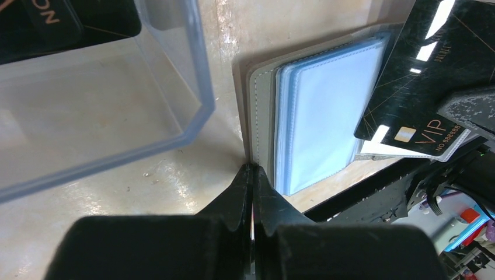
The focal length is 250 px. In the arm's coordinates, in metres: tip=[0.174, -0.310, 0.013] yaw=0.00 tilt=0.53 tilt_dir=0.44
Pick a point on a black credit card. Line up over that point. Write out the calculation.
Black credit card: at (441, 62)
Where the gripper would land: (249, 169)
Gap right in the image ≈ 0.090 m
Gap up in the image ≈ 0.062 m
Image right, in the arm's axes = (cos(yaw), sin(yaw)) = (cos(0.00), sin(0.00)) = (1.000, 0.000)
Image up, in the arm's axes = (-sin(yaw), cos(yaw)) = (0.000, 1.000)
Move = gap right × image right + gap up × image up = 0.090 × (1.000, 0.000) + 0.062 × (0.000, 1.000) = (0.090, 0.062) m
Goal = tip + move = (0.174, -0.310) + (0.090, 0.062) = (0.264, -0.248) m
Distance to move = √(0.090² + 0.062²) = 0.109 m
Already lined up (within 0.02 m)? 0.109 ≥ 0.02, so no
